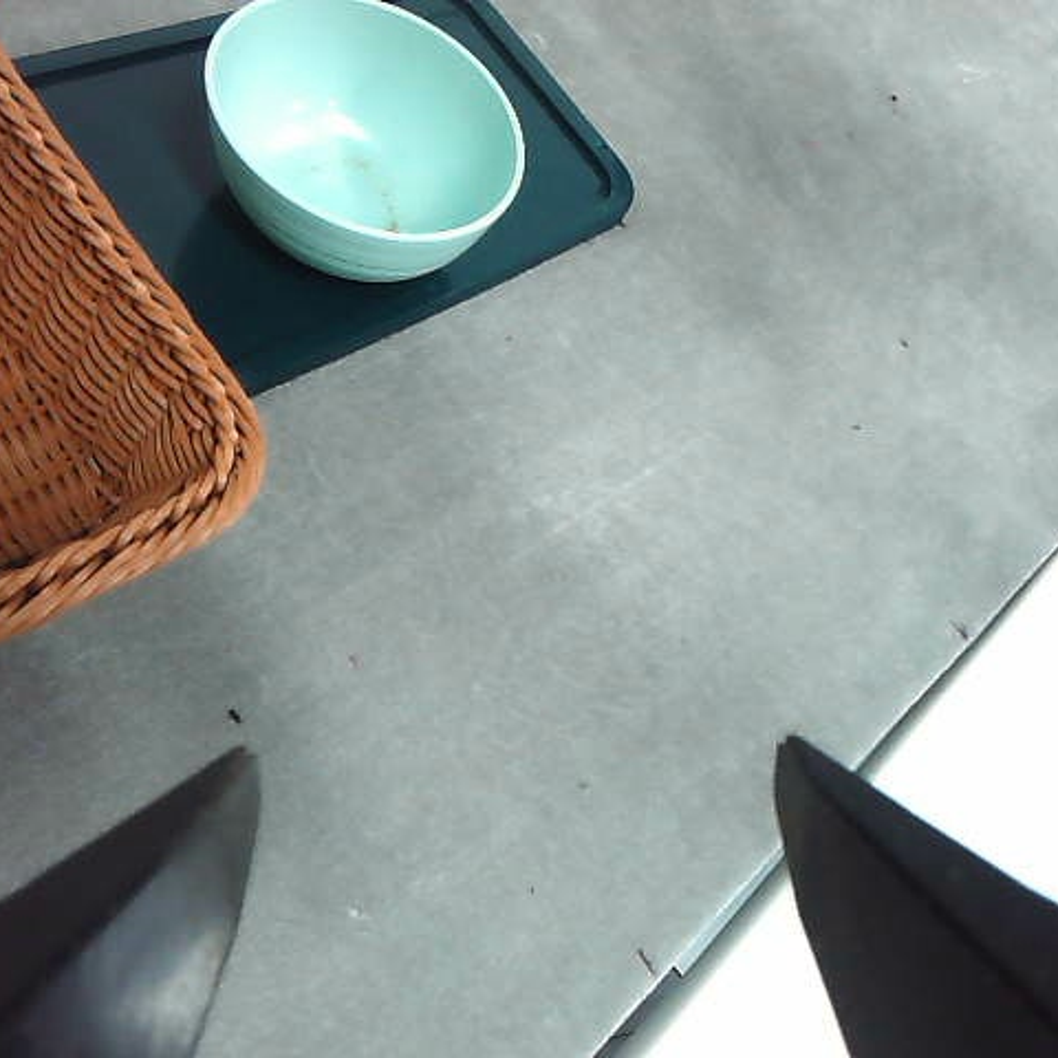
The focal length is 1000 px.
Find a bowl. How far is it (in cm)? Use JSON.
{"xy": [369, 142], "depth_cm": 43.6}
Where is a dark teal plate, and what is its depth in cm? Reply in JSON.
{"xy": [124, 98], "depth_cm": 40.7}
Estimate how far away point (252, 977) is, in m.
0.292
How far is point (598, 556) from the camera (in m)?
0.399
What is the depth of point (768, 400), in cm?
47.3
